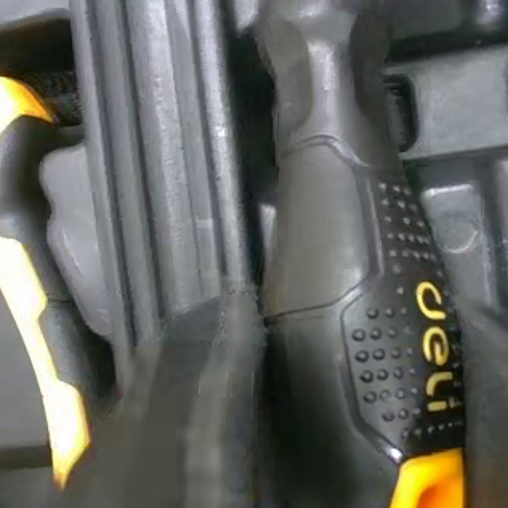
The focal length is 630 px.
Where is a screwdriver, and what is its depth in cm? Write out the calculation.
Position in the image: (358, 302)
Opposite edges: (273, 246), (431, 233)
Size in the image = sqrt((431 - 273)**2 + (246 - 233)**2) = 159 px
Real size ~ 2.3 cm
Depth = focal length * real size / size in the image = 630 * 2.3 / 159 = 9.1 cm
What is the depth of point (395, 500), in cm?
8.1
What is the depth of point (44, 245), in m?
0.112
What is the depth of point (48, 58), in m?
0.120
